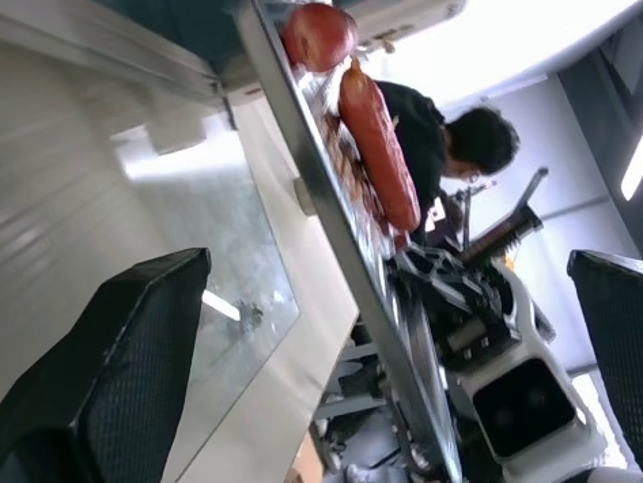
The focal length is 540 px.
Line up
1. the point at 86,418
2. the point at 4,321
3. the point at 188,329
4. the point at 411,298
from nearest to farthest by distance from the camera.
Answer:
the point at 86,418
the point at 188,329
the point at 4,321
the point at 411,298

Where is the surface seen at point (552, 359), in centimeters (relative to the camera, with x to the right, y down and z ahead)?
(10.7, 5.5, 24.2)

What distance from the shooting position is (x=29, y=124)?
179 mm

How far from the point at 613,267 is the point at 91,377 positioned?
0.08m

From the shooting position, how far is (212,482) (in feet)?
0.78

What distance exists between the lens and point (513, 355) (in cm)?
24.5

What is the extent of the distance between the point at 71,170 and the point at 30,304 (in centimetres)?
5.4

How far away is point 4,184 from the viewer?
0.17 metres

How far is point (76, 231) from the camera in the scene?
189mm

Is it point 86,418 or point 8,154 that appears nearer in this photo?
point 86,418

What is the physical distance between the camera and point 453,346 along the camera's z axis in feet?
0.83

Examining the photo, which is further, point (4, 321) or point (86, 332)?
point (4, 321)

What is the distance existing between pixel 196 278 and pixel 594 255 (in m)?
0.07

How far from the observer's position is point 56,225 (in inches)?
7.11

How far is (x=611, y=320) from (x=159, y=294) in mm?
72

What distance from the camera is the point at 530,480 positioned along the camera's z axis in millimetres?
233

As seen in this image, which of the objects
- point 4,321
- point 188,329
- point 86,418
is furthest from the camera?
point 4,321

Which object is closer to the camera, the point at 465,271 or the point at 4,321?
the point at 4,321

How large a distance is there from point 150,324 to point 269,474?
9.73 inches

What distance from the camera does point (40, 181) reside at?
178 millimetres

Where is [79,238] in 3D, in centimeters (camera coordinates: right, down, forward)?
(-8.4, -0.1, 19.0)

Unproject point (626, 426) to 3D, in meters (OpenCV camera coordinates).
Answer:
(0.047, 0.029, 0.081)
